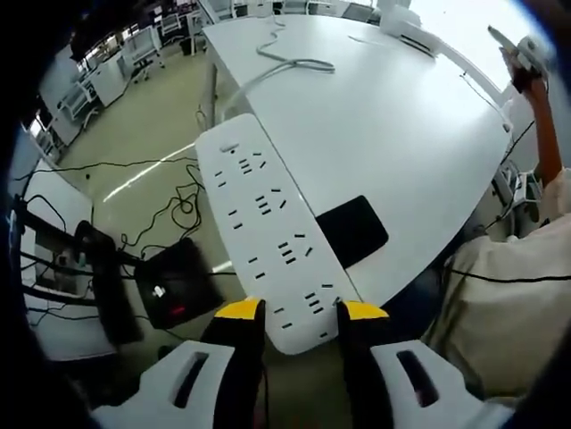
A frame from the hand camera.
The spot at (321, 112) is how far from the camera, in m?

0.21 meters

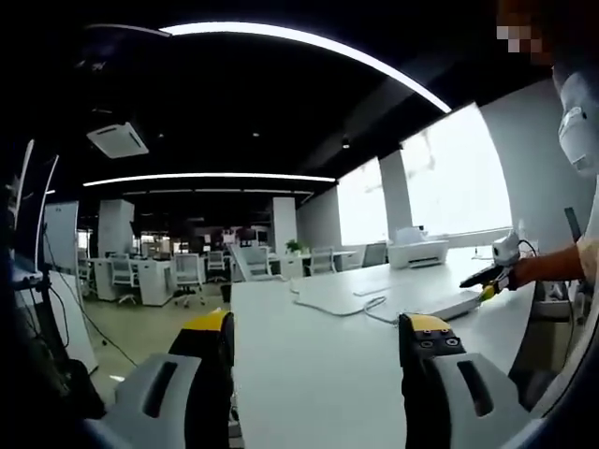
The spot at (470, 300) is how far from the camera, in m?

0.31 meters

